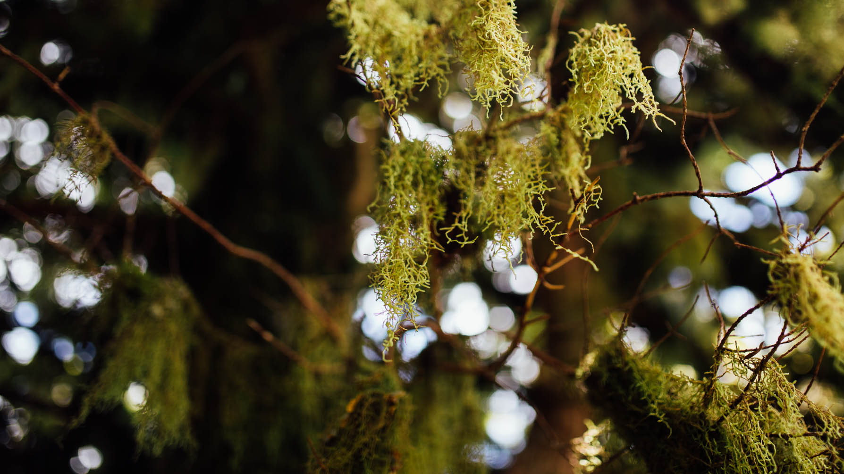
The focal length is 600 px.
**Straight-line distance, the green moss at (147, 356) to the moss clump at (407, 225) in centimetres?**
That's roughly 28.8 cm.

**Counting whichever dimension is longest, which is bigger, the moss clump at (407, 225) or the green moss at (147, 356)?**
The green moss, in real size.

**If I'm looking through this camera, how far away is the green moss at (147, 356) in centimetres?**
That's 45.3 cm.

